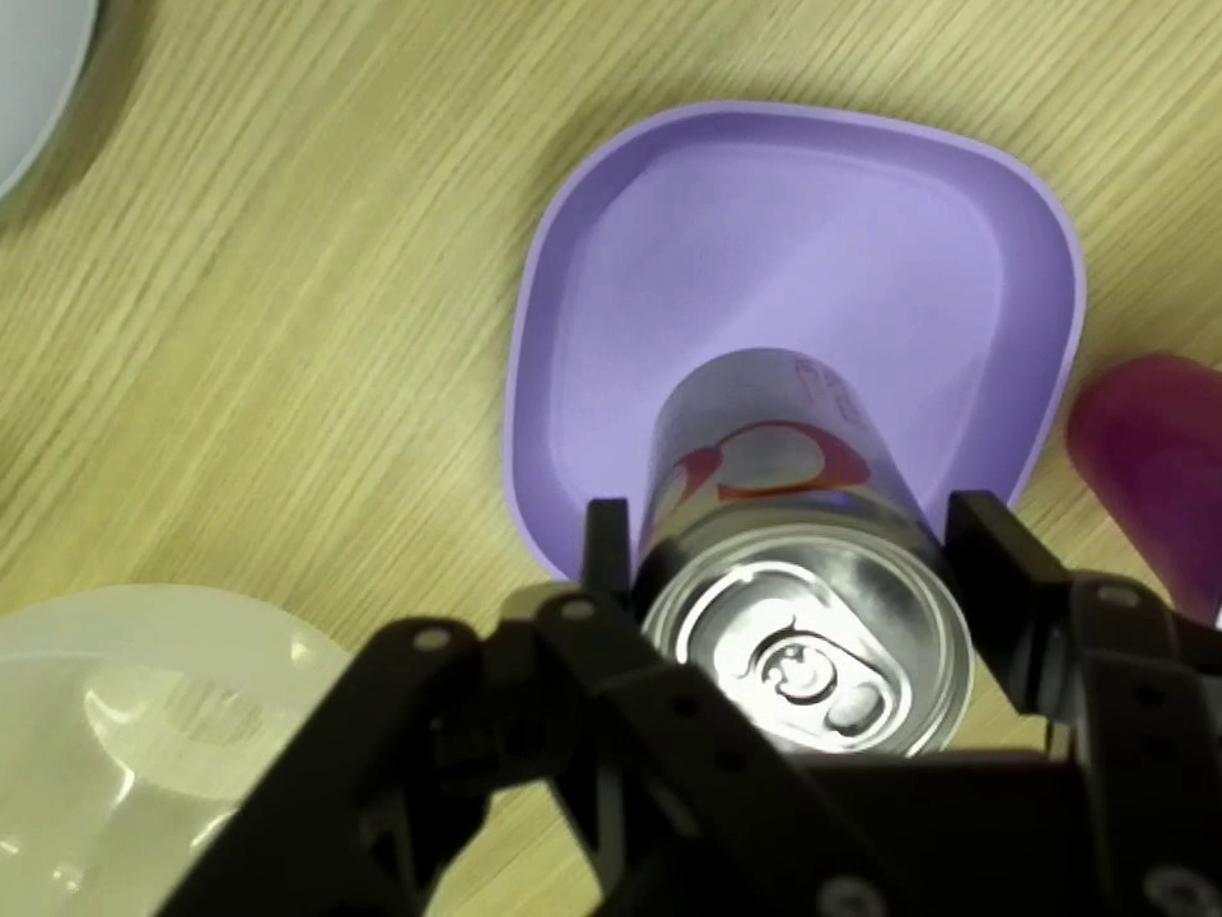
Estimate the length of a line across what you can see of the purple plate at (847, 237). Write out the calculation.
Actual size ≈ 18.0 cm
Edge pixels: (511, 355), (1083, 278)
Apparent size = √((1083 - 511)² + (355 - 278)²) = 577 px
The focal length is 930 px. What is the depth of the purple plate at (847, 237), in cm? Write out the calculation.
Distance = focal length × actual size / apparent size = 930 × 18.0 / 577 = 29.0 cm
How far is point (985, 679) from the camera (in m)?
0.401
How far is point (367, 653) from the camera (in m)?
0.114
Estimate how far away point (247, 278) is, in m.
0.311
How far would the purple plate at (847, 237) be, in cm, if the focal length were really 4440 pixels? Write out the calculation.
Distance = focal length × actual size / apparent size = 4440 × 18.0 / 577 = 138.5 cm
